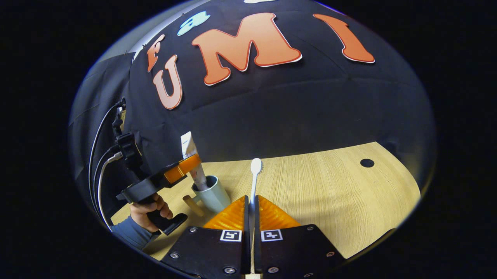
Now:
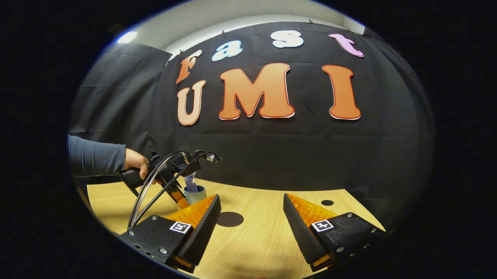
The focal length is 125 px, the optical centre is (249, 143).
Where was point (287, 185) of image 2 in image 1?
[314, 144]
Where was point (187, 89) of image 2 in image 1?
[160, 71]
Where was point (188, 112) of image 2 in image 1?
[169, 93]
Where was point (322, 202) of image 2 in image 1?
[361, 163]
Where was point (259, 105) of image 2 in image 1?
[252, 55]
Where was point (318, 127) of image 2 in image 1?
[334, 70]
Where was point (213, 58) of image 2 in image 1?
[179, 33]
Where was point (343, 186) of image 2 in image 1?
[374, 138]
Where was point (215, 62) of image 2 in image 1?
[182, 36]
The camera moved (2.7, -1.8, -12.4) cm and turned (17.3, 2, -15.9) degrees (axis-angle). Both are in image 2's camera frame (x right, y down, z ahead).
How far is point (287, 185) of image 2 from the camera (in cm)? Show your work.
Match in image 1: (314, 144)
Lens distortion: too large to triangulate
Depth ≈ 52.0 cm
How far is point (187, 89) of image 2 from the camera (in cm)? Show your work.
Match in image 1: (160, 71)
Lens distortion: too large to triangulate
Depth ≈ 68.4 cm
